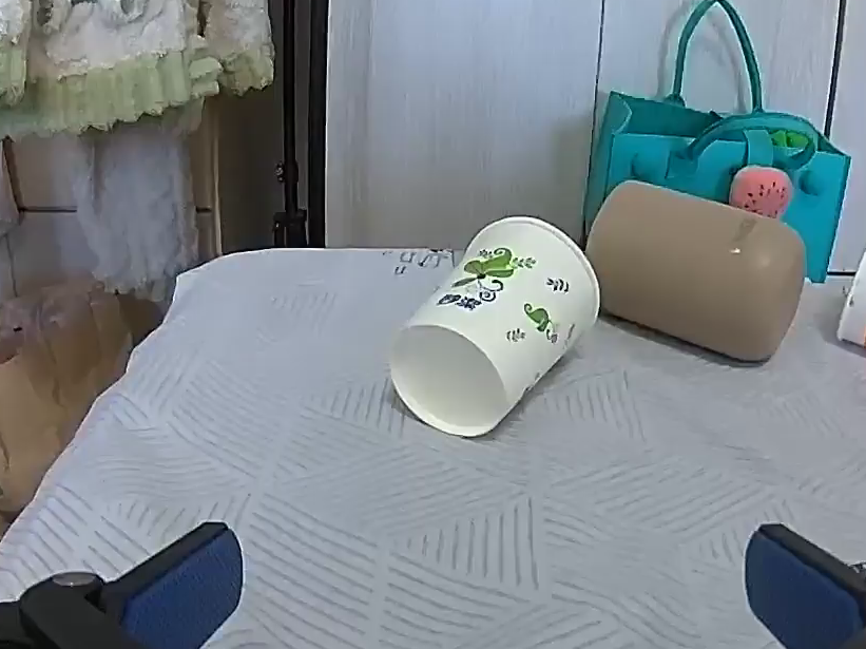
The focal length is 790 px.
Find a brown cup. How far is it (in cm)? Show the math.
Location: (707, 273)
Endpoints: (672, 334), (716, 201)
Span in pixels = √((716 − 672)² + (334 − 201)²) = 140 px
Physical span ≈ 7.2 cm
Distance = focal length × physical span ÷ span in pixels = 790 × 7.2 ÷ 140 = 40.6 cm
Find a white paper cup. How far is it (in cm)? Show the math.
Location: (519, 298)
Endpoints: (410, 408), (572, 240)
Span in pixels = √((572 − 410)² + (408 − 240)²) = 233 px
Physical span ≈ 10.0 cm
Distance = focal length × physical span ÷ span in pixels = 790 × 10.0 ÷ 233 = 33.9 cm
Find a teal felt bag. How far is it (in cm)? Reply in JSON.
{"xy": [672, 145], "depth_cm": 81.4}
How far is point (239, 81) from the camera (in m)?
0.84
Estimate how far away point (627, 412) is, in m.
0.34
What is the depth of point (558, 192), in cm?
102.7
